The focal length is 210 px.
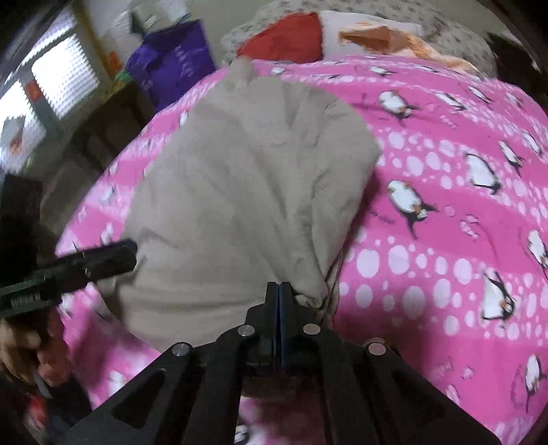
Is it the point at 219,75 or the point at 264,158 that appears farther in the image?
the point at 219,75

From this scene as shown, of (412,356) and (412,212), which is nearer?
(412,356)

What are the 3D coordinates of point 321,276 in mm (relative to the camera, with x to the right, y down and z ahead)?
(26, 26, 124)

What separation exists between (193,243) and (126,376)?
6.29 inches

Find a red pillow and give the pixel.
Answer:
[284,34]

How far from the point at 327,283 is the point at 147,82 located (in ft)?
2.77

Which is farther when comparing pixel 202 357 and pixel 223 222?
pixel 223 222

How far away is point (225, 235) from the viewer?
0.14m

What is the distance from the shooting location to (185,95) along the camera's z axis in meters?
0.39

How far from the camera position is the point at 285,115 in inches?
7.05

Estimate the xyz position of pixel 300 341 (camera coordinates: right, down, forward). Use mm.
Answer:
(9, 41, 73)

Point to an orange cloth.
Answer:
(377,34)

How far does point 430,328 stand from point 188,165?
23.1cm

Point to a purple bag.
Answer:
(171, 65)

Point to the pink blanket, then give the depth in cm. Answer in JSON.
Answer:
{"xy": [445, 205], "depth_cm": 14.3}

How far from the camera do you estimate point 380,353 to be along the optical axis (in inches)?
2.41

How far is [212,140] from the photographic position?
181 millimetres

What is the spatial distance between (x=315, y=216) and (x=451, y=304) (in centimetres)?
12.2

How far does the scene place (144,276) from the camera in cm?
14.1

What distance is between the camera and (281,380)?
9.4 centimetres

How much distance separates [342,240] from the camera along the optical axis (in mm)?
133
